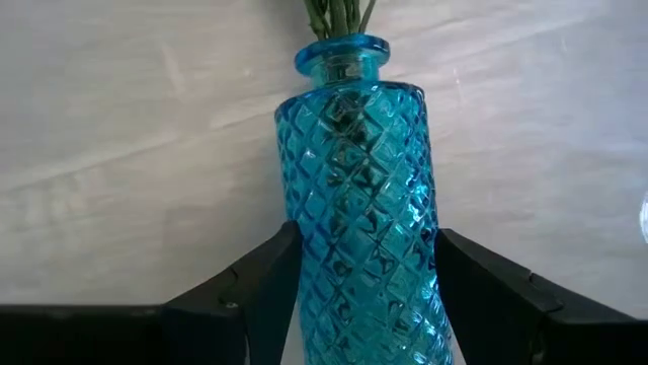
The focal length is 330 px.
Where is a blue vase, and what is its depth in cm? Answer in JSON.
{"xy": [351, 126], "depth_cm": 9.4}
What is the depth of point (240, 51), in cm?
11.8
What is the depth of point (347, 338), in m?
0.09
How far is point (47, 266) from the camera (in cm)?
11.6
